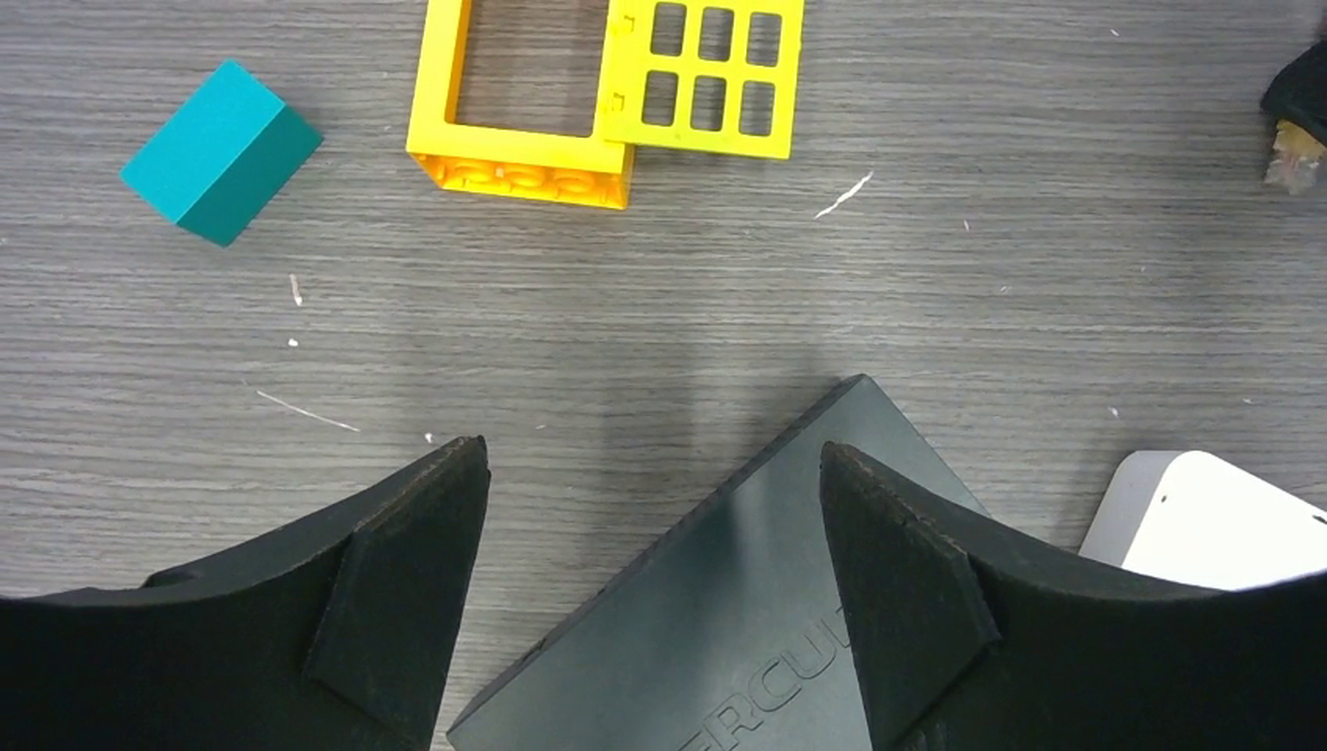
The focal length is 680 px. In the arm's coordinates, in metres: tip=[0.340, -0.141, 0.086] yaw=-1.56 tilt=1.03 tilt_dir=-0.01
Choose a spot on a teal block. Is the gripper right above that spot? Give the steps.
Teal block: at (232, 144)
Spot straight below the gripper: (649, 468)
Offset right in the image ≈ -0.127 m
Offset up in the image ≈ 0.096 m
Image right, in the arm's axes = (cos(yaw), sin(yaw)) = (cos(-1.56), sin(-1.56)) = (0.011, -1.000)
Image up, in the arm's axes = (-sin(yaw), cos(yaw)) = (1.000, 0.011)
Move = offset right × image right + offset up × image up = -0.127 × (0.011, -1.000) + 0.096 × (1.000, 0.011) = (0.095, 0.128) m
Goal = tip + move = (0.340, -0.141) + (0.095, 0.128) = (0.435, -0.013) m
Distance to move = √(0.095² + 0.128²) = 0.159 m
Lined up (within 0.02 m)? 0.159 ≥ 0.02, so no
